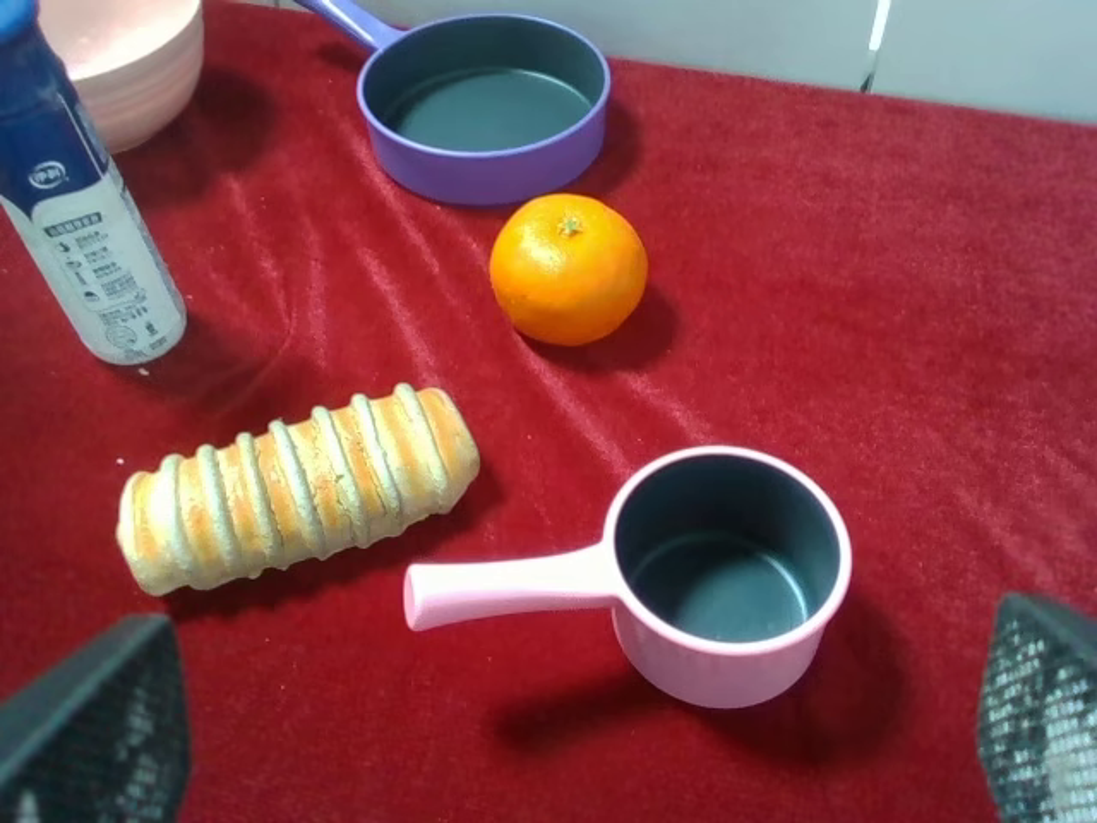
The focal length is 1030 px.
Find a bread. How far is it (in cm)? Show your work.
Pixel: (336, 480)
Opposite edges: (120, 547), (471, 435)
Span in pixels = sqrt((471 - 120)^2 + (547 - 435)^2) = 368 px
Physical span: about 14.0 cm
Depth = focal length * physical span / span in pixels = 1030 * 14.0 / 368 = 39.2 cm
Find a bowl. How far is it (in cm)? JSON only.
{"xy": [112, 72], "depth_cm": 54.5}
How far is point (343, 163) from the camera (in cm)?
60.4
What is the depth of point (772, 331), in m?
0.505
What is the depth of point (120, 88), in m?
0.555
